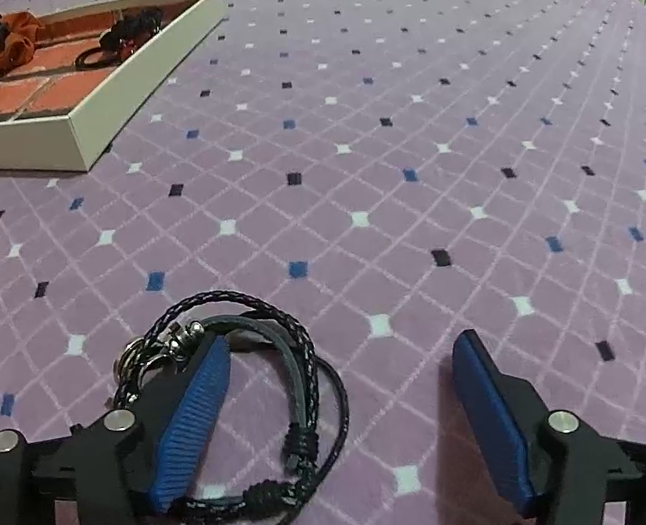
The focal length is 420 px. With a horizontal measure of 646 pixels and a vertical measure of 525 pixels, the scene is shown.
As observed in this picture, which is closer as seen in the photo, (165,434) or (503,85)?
(165,434)

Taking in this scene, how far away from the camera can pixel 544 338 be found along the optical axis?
0.129m

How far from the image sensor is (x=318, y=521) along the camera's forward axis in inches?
3.76

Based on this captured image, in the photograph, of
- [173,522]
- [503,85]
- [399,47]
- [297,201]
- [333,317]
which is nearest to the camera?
[173,522]

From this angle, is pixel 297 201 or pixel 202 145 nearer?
pixel 297 201

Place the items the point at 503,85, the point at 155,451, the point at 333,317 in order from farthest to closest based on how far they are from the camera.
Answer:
the point at 503,85, the point at 333,317, the point at 155,451

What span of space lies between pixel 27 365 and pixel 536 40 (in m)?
0.442

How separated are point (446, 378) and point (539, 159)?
0.140 meters

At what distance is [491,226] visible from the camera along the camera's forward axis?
0.165 meters

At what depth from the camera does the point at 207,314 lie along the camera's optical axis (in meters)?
0.138

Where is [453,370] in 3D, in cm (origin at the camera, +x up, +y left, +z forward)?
(-3.3, -3.9, 11.9)

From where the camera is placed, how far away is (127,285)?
145 mm

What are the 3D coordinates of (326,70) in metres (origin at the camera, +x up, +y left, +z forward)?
(0.127, -0.002, 0.259)

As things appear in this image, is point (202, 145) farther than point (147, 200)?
Yes

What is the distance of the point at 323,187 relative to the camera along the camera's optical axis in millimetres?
180

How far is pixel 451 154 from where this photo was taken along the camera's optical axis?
19.9 cm

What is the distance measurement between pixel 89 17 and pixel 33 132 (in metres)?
0.270

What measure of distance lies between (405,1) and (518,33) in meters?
0.127

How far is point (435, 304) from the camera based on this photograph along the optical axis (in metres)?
0.141

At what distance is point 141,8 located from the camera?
33.3 cm

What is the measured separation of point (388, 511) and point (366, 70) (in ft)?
0.840

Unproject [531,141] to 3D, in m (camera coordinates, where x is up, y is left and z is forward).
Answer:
(0.067, -0.118, 0.208)

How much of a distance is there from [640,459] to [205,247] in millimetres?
154
